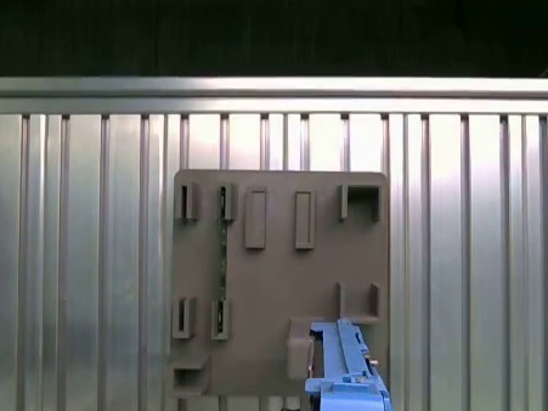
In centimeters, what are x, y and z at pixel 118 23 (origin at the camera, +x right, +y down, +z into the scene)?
(-42.2, -49.6, 137.3)

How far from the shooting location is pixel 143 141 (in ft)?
1.613

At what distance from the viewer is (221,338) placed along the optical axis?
17.41 inches

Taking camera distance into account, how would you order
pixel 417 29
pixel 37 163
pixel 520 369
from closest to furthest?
pixel 520 369 < pixel 37 163 < pixel 417 29

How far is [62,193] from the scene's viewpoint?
49.3 centimetres

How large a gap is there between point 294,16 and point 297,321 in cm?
108.9

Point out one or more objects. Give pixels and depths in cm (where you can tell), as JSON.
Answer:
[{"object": "disk", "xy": [345, 375]}, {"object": "grey fixture plate", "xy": [280, 283], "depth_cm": 45.8}]

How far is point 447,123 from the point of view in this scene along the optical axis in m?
0.471

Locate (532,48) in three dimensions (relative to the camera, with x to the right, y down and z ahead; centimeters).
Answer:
(72.0, -43.9, 129.2)

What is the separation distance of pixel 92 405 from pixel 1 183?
23.7 cm

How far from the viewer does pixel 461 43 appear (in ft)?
4.283

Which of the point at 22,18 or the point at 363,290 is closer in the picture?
the point at 363,290

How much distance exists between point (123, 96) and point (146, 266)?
171mm

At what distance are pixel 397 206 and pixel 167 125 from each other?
242mm

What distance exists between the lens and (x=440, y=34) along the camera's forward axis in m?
1.311

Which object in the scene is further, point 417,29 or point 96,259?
point 417,29

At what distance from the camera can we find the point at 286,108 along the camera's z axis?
18.94 inches

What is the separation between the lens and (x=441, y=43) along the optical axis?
1.309 meters
